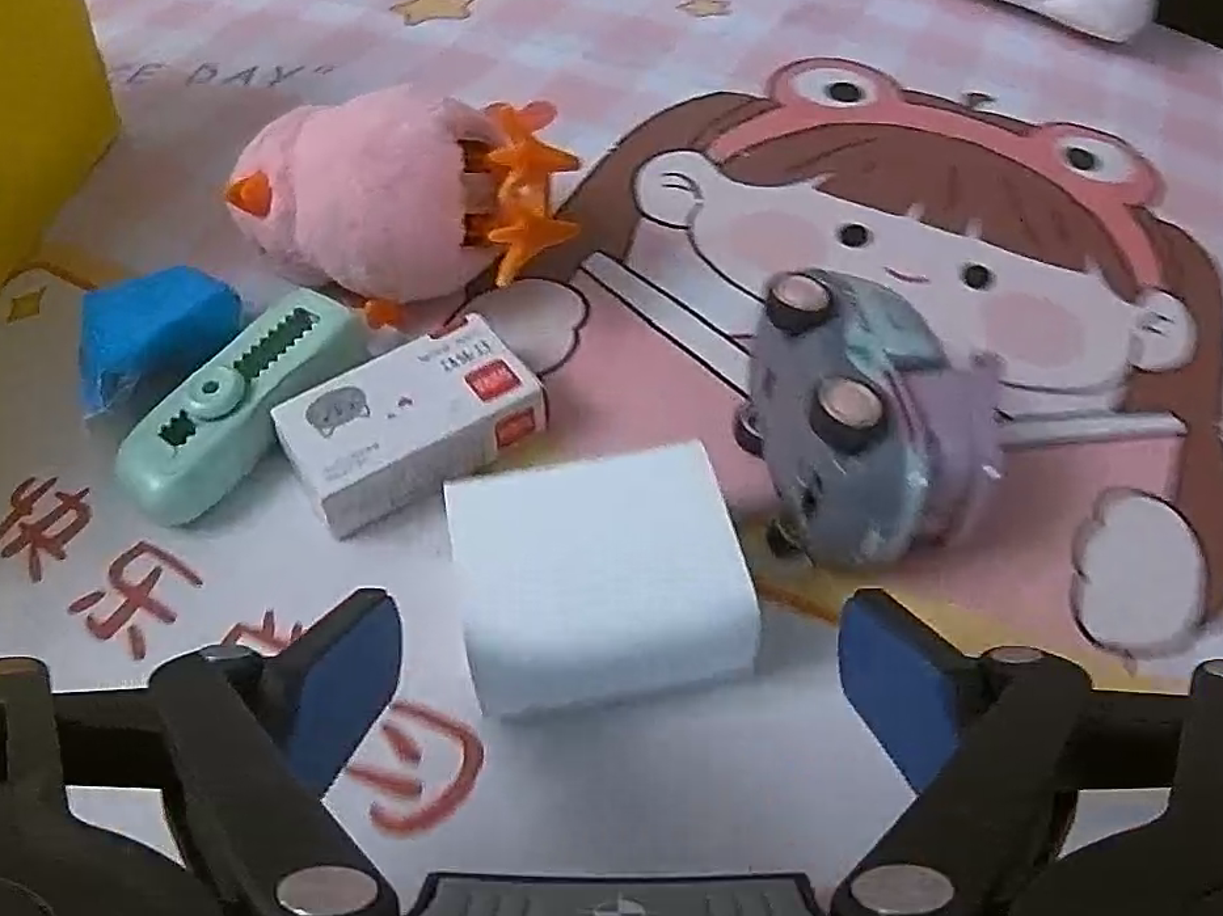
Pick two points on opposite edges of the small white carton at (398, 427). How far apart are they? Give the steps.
Real span ≈ 5.6 cm
Edges: (300, 478), (524, 364)
Span in pixels = sqrt((524 - 300)^2 + (478 - 364)^2) = 251 px
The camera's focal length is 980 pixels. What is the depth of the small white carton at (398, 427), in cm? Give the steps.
Distance = focal length * real span / span in pixels = 980 * 5.6 / 251 = 21.9 cm
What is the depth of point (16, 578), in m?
0.20
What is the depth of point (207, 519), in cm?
20.9
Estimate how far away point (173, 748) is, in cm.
7.5
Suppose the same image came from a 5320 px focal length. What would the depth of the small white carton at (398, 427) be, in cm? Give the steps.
Distance = focal length * real span / span in pixels = 5320 * 5.6 / 251 = 118.7 cm
